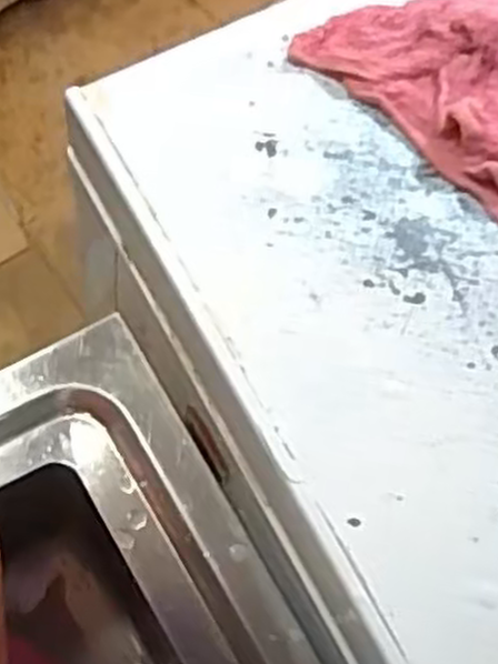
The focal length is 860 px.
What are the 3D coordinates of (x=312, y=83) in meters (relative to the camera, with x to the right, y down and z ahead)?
(0.036, -0.148, 0.575)

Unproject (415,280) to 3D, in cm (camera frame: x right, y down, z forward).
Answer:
(9.4, -2.7, 52.7)

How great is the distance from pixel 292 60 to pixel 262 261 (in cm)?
13.9

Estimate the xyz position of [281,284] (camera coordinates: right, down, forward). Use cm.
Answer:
(1.8, -2.5, 51.7)

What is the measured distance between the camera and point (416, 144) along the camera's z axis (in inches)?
22.26

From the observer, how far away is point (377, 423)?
0.49m

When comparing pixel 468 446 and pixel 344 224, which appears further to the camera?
pixel 344 224

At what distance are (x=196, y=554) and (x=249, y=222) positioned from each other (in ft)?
0.67

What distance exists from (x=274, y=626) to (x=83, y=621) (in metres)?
0.26

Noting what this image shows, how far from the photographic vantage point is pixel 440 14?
0.58 metres

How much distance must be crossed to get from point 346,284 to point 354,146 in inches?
3.59

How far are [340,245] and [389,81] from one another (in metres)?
0.11

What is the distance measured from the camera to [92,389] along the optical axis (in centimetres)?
56.0

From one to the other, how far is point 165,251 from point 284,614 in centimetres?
23.2

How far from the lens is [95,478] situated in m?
0.55

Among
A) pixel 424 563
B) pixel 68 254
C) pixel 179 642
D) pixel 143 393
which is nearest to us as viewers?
pixel 424 563

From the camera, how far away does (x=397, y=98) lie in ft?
1.88

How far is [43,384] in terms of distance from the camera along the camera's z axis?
0.56 metres

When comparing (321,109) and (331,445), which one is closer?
(331,445)

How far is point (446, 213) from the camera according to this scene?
1.792ft

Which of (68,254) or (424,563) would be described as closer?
(424,563)

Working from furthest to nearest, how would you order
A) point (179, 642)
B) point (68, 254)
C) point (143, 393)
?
1. point (68, 254)
2. point (143, 393)
3. point (179, 642)

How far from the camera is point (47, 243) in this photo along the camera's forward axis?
1.56 metres
